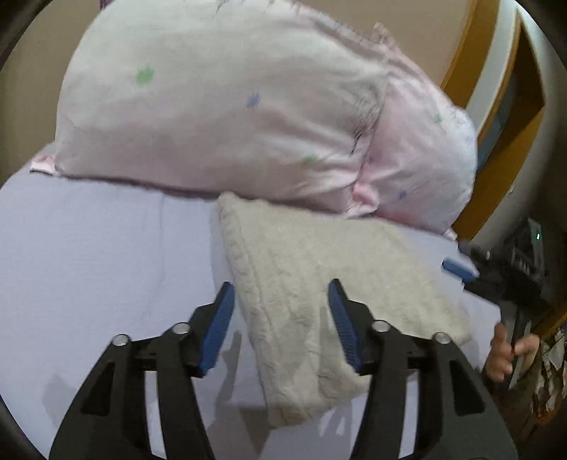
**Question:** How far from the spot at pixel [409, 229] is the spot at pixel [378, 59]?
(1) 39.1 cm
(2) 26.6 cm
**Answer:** (1)

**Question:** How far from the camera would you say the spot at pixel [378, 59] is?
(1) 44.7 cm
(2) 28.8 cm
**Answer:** (2)

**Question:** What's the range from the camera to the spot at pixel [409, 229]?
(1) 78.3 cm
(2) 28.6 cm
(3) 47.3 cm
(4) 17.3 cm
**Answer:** (3)

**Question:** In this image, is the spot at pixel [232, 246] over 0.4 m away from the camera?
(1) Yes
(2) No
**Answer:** (2)

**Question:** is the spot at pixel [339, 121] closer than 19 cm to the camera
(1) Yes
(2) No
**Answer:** (2)

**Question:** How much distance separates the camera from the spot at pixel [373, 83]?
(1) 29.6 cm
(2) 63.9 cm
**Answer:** (1)

